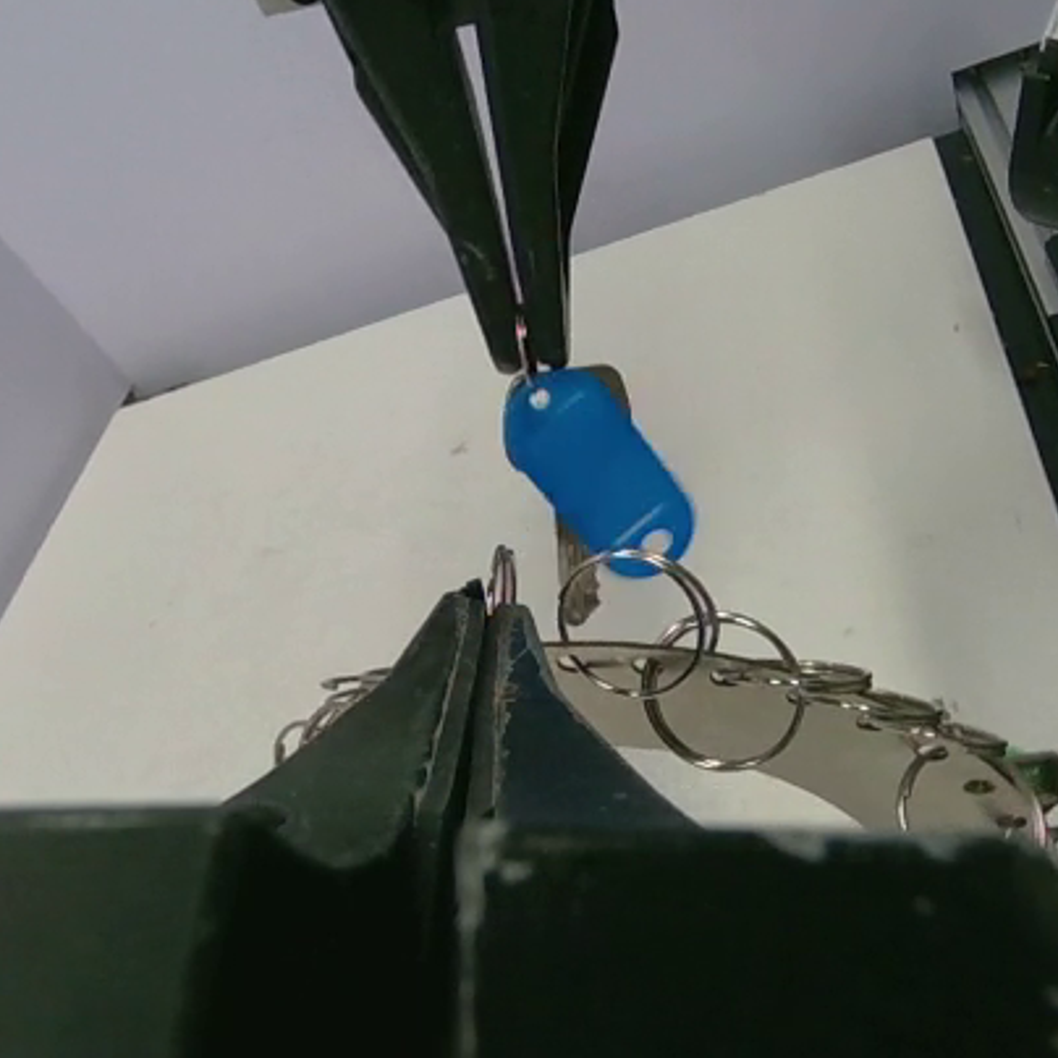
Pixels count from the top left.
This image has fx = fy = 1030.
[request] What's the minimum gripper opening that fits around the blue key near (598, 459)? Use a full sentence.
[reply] The real-world width of the blue key near (598, 459) is close to 0.020 m.
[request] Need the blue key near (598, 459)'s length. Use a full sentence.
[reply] End to end, the blue key near (598, 459) spans about 0.046 m.
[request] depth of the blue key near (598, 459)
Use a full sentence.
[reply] The blue key near (598, 459) has a depth from the camera of 0.194 m.
